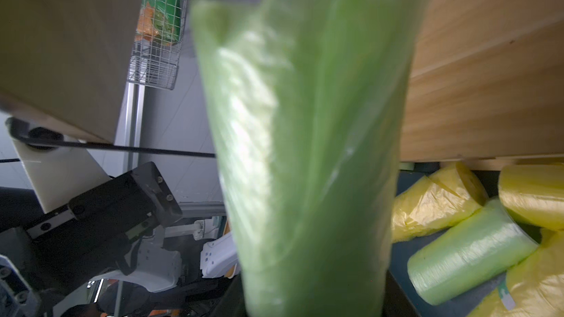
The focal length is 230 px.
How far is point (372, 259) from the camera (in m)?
0.06
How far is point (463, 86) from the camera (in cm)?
12.9
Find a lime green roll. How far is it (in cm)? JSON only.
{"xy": [486, 244], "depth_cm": 21.7}
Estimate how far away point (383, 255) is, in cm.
6.6
